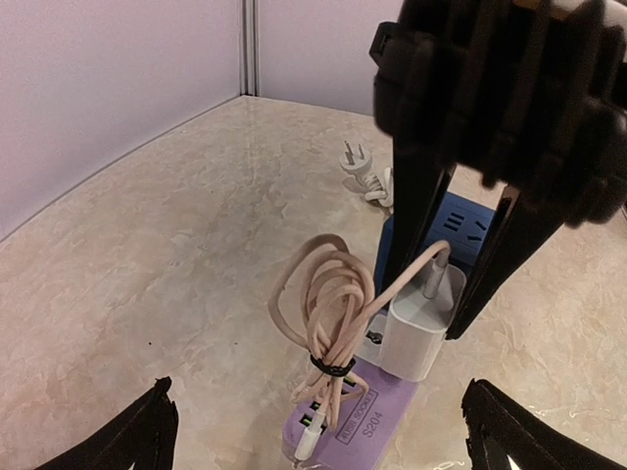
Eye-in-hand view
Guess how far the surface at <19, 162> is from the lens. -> ~30 cm.
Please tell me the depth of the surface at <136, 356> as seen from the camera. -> ~20 cm.
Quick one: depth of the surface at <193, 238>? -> ~30 cm.
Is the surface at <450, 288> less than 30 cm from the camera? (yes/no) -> Yes.
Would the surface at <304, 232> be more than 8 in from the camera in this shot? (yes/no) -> Yes.
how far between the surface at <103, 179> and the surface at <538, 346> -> ~49 cm.
